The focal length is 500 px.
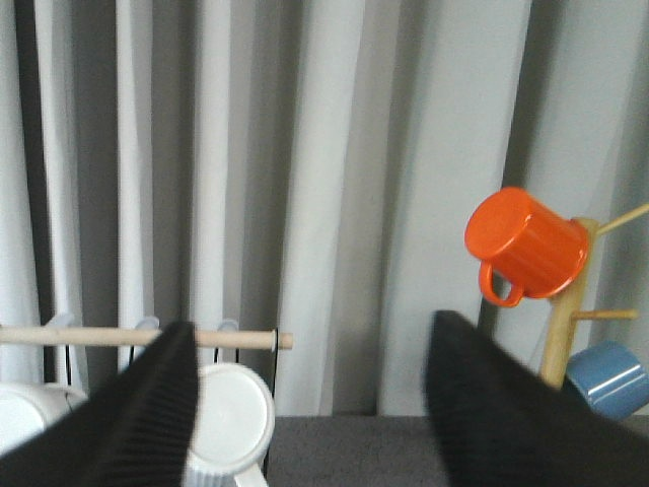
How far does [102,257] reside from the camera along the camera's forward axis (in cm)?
52.6

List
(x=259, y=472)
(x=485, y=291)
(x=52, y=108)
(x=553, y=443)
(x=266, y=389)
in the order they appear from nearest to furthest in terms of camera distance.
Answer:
(x=553, y=443)
(x=259, y=472)
(x=266, y=389)
(x=485, y=291)
(x=52, y=108)

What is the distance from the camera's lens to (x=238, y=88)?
1.618 feet

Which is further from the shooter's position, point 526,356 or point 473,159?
point 526,356

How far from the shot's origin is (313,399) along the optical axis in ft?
1.907

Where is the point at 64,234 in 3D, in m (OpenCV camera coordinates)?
(-0.254, 0.013, 0.487)

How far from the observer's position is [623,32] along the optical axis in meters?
0.535

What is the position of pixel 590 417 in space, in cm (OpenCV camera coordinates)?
(3.8, 2.8, 7.2)

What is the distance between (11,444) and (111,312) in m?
0.233

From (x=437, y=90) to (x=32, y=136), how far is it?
40.7cm

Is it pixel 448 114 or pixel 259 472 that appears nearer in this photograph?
pixel 259 472

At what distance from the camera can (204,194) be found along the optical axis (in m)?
0.502

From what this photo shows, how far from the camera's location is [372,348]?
60.3 cm

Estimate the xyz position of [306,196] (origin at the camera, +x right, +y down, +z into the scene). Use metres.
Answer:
(-0.020, -0.026, 0.530)

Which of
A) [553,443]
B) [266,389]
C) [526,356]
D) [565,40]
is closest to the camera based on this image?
[553,443]

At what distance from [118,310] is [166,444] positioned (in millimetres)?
477

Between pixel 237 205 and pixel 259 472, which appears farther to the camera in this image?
pixel 237 205

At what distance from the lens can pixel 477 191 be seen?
0.551 m

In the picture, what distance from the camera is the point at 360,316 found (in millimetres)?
586

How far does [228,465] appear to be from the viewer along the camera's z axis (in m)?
0.335

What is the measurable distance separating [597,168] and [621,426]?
569mm

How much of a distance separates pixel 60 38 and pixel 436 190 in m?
0.402

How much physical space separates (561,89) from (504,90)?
0.246 ft
